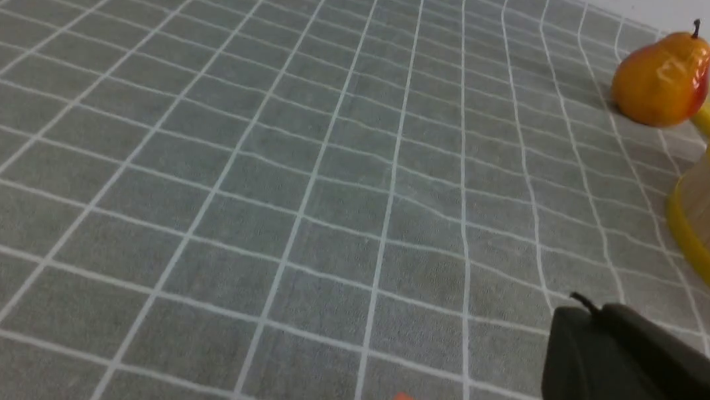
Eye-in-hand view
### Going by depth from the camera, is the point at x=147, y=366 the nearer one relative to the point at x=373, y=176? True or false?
true

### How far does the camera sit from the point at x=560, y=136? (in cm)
Maybe 48.8 cm.

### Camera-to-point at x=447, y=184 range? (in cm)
It's roughly 39.0 cm from the lens.

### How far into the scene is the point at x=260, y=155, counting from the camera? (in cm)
35.7 cm or so.

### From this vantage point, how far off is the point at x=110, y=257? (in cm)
I'd say 26.9 cm.

